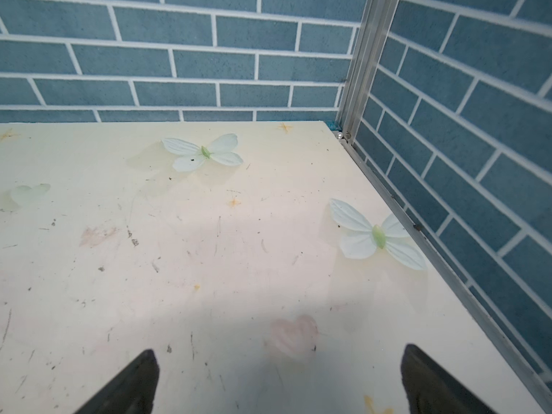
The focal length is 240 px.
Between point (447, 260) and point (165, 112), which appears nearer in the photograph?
point (447, 260)

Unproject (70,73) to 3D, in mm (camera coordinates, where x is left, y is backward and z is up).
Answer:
(291, -356, 176)

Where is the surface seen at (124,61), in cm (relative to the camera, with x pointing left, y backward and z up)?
(21.8, -36.1, 19.4)

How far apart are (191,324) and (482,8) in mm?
400

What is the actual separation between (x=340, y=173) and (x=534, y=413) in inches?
10.60

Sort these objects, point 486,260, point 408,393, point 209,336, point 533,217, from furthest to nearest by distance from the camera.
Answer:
point 486,260
point 533,217
point 209,336
point 408,393

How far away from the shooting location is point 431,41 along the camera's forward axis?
1.065 feet

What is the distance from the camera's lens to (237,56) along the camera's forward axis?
39.1cm

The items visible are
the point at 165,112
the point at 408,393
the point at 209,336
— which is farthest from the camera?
the point at 165,112

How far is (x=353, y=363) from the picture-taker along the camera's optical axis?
172 mm

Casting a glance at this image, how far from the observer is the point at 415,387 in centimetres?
8.0

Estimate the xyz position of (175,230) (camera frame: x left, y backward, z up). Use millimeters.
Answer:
(98, -240, -22)

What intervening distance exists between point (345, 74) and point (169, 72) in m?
0.298

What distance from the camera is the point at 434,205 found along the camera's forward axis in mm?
334

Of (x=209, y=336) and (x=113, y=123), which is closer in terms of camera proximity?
(x=209, y=336)

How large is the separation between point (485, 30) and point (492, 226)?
0.628ft

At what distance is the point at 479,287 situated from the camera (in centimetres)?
27.4

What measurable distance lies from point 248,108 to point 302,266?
12.55 inches

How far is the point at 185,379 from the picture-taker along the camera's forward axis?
0.506 feet

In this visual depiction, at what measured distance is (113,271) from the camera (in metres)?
0.203

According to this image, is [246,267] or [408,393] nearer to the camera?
[408,393]

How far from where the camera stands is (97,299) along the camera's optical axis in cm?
18.5

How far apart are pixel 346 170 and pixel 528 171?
0.601 feet
